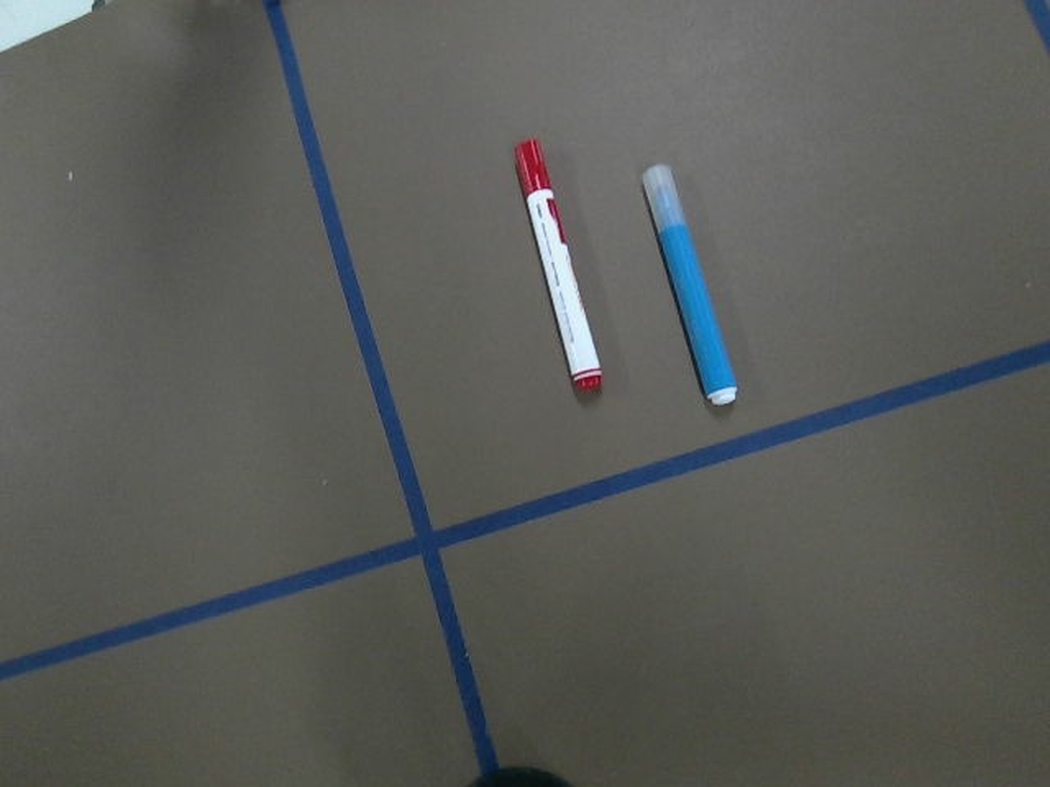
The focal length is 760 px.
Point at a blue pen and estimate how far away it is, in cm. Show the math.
Pixel: (676, 241)
Edges: (653, 166), (725, 404)
Size in pixels = sqrt((725 - 653)^2 + (404 - 166)^2) = 249 px
True size: about 13.4 cm
Distance = focal length * true size / size in pixels = 760 * 13.4 / 249 = 40.9 cm
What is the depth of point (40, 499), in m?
0.458
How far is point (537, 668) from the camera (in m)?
0.392
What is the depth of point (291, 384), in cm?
43.8
